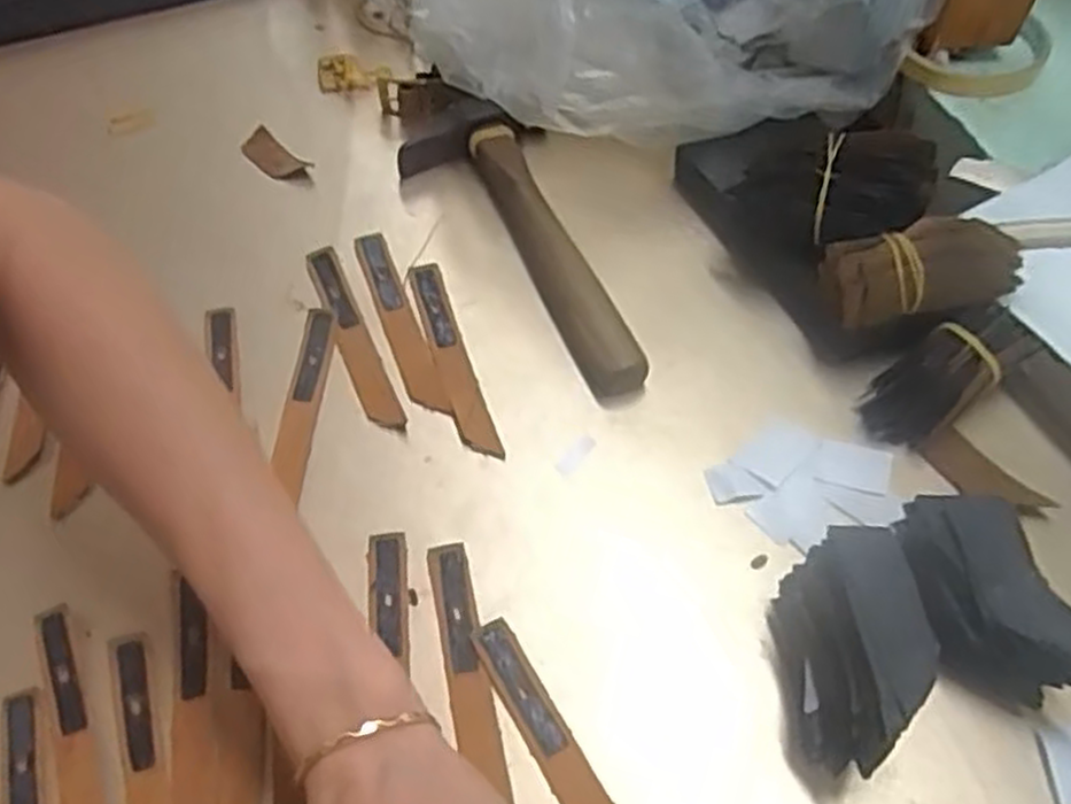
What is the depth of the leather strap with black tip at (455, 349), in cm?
44.0
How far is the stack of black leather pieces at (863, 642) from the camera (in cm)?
32.0
